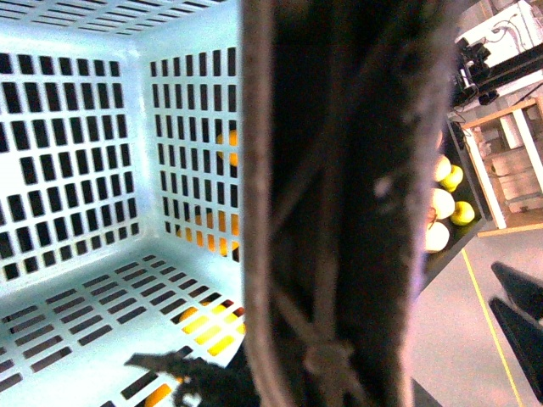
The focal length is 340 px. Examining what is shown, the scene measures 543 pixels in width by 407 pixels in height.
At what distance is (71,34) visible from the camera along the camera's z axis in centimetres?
24.6

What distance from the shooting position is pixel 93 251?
1.000 ft

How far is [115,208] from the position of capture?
30.9 cm

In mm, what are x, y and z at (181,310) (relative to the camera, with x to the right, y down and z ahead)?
(-71, 81, 266)

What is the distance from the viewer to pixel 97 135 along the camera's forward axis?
0.28 meters

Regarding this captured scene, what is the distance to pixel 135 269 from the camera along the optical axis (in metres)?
0.31

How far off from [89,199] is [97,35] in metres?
0.13

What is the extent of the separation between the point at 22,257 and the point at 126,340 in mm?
109

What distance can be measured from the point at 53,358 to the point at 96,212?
0.12m

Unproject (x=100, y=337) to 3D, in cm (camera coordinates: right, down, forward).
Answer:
(-12.2, 9.3, 24.1)

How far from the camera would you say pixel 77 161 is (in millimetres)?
272

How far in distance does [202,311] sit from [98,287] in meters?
0.10

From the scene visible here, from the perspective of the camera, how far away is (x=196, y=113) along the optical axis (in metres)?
0.27

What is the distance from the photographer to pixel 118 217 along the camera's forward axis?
0.31 m

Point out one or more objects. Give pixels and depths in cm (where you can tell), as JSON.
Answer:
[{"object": "blurred handle", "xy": [340, 211]}, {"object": "basket wall", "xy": [75, 169], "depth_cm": 27.3}]
